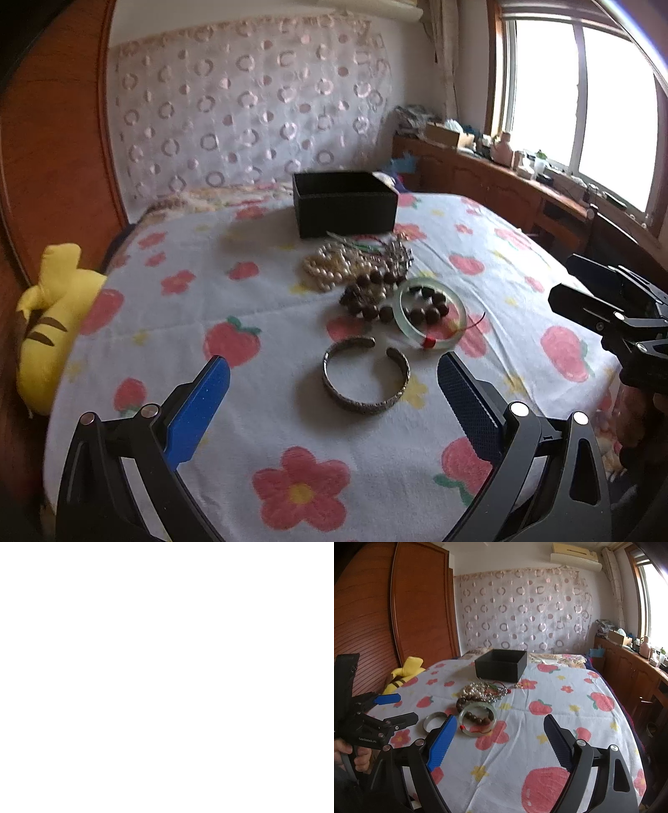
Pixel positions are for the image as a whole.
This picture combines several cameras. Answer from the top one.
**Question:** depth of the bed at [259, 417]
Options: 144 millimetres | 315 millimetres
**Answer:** 144 millimetres

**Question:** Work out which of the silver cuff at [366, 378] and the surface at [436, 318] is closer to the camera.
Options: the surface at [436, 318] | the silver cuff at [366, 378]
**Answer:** the silver cuff at [366, 378]

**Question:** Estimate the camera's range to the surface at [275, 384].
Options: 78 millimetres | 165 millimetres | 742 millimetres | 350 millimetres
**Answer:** 165 millimetres

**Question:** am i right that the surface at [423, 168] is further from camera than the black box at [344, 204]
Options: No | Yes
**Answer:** Yes

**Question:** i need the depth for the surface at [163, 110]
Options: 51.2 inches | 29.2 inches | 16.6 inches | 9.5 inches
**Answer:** 51.2 inches

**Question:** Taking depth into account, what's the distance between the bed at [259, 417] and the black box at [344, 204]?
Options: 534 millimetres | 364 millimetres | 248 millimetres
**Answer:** 248 millimetres

